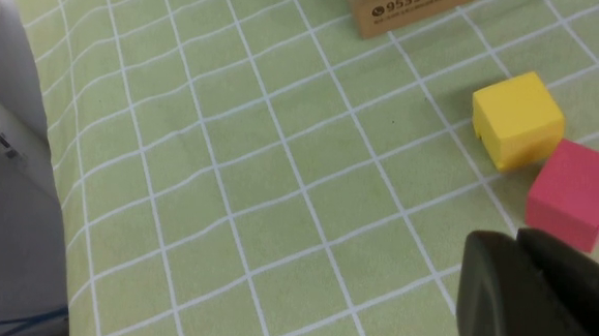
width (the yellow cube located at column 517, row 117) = 48 millimeters
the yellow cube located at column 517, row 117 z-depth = 340 millimeters
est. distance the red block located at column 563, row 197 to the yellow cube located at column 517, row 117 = 51 millimeters
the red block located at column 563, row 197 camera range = 309 millimeters
